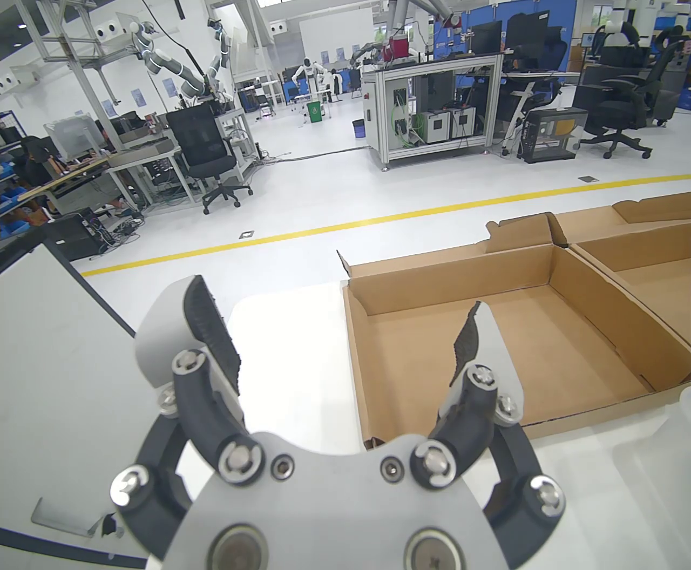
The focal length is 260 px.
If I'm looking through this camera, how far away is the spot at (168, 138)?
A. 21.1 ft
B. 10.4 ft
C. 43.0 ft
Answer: B.
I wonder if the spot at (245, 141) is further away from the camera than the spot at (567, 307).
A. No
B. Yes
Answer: B.
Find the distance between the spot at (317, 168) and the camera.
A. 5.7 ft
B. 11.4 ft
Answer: B.
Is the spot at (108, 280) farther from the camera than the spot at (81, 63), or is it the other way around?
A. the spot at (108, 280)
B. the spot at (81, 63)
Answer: B.
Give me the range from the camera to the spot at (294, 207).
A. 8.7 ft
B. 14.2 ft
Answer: A.
